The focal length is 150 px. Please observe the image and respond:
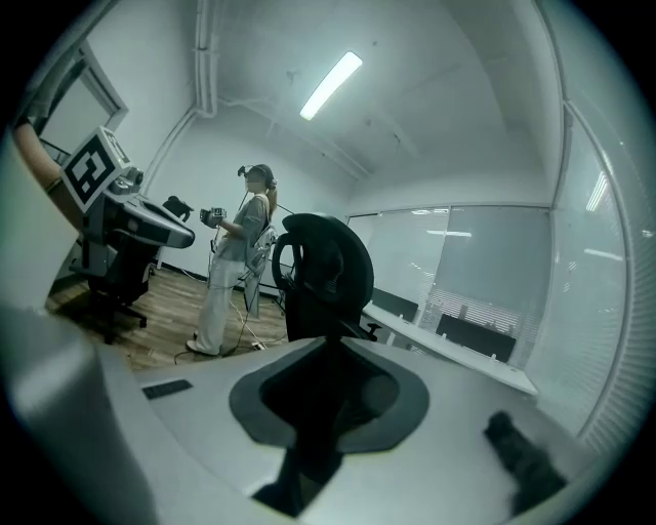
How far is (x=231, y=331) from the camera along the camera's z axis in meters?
1.515

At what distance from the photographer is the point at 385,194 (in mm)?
2846

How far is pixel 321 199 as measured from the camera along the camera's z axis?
3363 mm

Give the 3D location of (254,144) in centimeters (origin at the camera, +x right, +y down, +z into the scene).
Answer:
(-148.4, -232.4, 241.1)

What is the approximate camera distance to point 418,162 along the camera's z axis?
2.357 m

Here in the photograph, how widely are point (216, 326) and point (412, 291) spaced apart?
2.194 metres

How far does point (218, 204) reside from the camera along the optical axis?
231.3 cm

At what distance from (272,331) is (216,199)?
243.4 cm

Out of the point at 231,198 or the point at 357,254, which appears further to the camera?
the point at 231,198

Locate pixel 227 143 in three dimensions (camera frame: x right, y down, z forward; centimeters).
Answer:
(-193.5, -223.9, 213.7)

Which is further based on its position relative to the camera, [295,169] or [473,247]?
[295,169]

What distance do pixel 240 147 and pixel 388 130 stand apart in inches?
109.76

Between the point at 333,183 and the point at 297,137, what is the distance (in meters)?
1.323

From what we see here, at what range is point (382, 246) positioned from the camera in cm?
256.4

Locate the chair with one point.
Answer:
(322, 272)

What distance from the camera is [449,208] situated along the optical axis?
1764 mm

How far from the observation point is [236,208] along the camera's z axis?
8.174 ft

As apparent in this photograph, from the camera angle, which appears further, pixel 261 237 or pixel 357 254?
pixel 261 237
